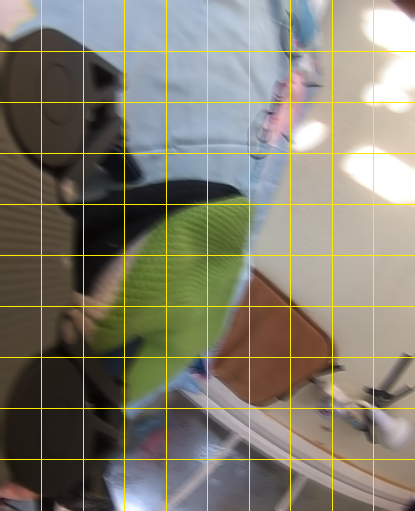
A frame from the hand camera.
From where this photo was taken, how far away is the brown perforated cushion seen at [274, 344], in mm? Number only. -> 461
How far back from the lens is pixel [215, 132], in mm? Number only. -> 191
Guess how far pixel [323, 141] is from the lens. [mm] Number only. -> 298
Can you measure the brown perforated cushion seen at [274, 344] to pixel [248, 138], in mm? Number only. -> 399
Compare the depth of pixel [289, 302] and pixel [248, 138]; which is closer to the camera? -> pixel [248, 138]
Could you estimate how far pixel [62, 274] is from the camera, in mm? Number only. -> 57
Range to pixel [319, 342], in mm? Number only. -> 390
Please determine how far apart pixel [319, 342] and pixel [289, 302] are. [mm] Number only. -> 102
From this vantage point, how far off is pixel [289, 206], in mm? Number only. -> 375
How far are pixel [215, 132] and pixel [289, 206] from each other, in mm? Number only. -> 234
